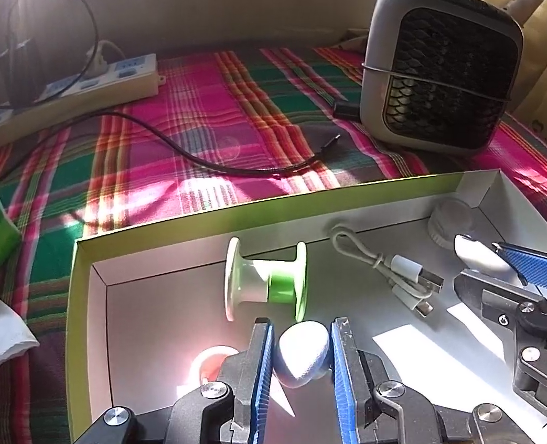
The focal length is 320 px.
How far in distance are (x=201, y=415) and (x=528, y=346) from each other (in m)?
0.112

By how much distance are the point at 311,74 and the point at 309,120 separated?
0.384 ft

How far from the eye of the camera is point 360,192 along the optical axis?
150 millimetres

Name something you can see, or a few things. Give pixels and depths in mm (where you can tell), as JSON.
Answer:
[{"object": "coiled white USB cable", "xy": [385, 269]}, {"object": "power strip", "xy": [91, 91], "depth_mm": 262}, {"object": "grey mini fan", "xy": [442, 62], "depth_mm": 178}]

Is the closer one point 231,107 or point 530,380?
point 530,380

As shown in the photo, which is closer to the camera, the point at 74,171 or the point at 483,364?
the point at 483,364

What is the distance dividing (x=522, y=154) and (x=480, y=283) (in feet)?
0.794

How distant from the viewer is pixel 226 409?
7.2 cm

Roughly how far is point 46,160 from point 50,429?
0.214m

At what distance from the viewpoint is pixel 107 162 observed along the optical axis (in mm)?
214

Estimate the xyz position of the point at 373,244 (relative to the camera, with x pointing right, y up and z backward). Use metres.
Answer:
(0.053, -0.012, -0.167)

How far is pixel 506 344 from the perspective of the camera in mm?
126

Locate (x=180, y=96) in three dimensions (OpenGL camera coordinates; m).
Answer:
(-0.092, 0.123, -0.291)

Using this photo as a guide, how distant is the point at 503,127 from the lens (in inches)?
12.09

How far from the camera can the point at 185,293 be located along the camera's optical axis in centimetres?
14.4

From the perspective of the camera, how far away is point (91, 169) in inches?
8.25

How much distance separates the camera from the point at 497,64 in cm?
16.8

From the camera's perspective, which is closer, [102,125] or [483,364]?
[483,364]
